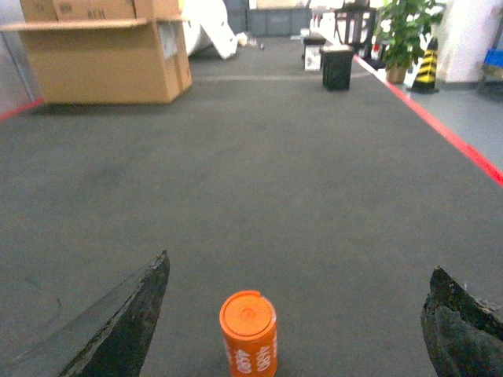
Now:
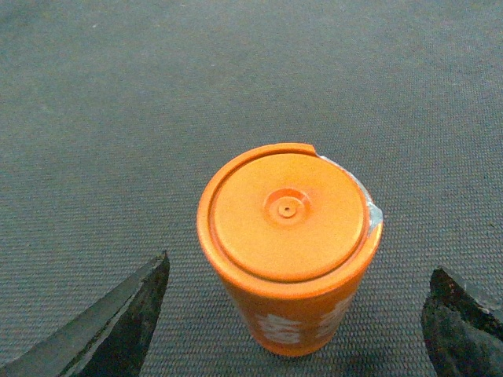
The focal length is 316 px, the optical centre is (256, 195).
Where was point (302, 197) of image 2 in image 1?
[252, 310]
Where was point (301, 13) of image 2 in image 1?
[282, 194]
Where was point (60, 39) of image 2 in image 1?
[136, 195]
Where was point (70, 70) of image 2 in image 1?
[143, 218]
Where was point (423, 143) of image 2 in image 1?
[331, 285]
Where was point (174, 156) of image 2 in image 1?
[202, 281]
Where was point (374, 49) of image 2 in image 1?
[319, 225]
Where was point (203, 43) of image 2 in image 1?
[222, 209]
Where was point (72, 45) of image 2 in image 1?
[143, 201]
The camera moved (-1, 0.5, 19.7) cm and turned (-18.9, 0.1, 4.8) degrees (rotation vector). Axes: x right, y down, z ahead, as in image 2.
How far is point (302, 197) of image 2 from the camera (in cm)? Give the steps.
In image 1: (252, 310)
Lens distortion: small
With the camera's turn undone = (252, 310) rotated by (18.9, -0.1, -4.8) degrees = (257, 201)
Parallax in x = 257 − 302 = -45 px
Pixels from centre = 257 − 256 = 1 px
Depth = (focal length × move right − pixels from centre × move ahead) ÷ parallax = (316 × (-1) − 1 × 19.7) ÷ (-45) = (-316 − 19.7) ÷ (-45) = -335.7 ÷ (-45) = 7.5 cm
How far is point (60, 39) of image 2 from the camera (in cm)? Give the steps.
In image 1: (136, 195)
Lens distortion: small
With the camera's turn undone = (136, 195) rotated by (18.9, -0.1, -4.8) degrees = (125, 98)
Parallax in x = 125 − 60 = 65 px
Pixels from centre = 125 − 256 = -131 px
Depth = (focal length × move right − pixels from centre × move ahead) ÷ parallax = (316 × (-1) − (-131) × 19.7) ÷ 65 = (-316 − (-2580.7)) ÷ 65 = 2264.7 ÷ 65 = 34.8 cm
